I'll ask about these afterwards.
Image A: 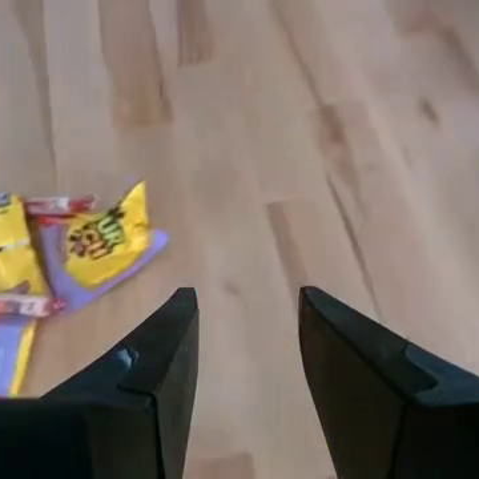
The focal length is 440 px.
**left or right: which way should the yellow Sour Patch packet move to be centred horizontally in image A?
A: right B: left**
A

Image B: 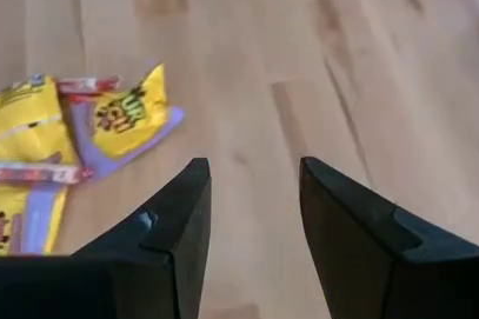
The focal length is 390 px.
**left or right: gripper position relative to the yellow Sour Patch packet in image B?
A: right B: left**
A

